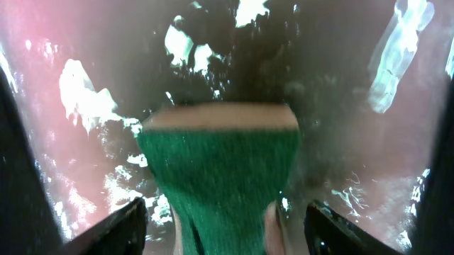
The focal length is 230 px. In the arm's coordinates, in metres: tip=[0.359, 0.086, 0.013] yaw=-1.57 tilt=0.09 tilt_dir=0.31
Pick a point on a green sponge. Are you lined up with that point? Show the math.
Green sponge: pixel (220, 176)
Where the gripper would land: (224, 211)
Offset right in the image ≈ -0.001 m
Offset up in the image ≈ 0.021 m
Image right, in the arm's axes = (cos(yaw), sin(yaw)) = (cos(-1.57), sin(-1.57)) = (0.001, -1.000)
Image up, in the arm's axes = (-sin(yaw), cos(yaw)) = (1.000, 0.001)
Move = offset right × image right + offset up × image up = -0.001 × (0.001, -1.000) + 0.021 × (1.000, 0.001) = (0.021, 0.001) m
Target = tip + move = (0.359, 0.086) + (0.021, 0.001) = (0.380, 0.087) m
Length of the move = √(0.021² + 0.001²) = 0.021 m
Lined up (within 0.02 m)? 0.021 ≥ 0.02, so no
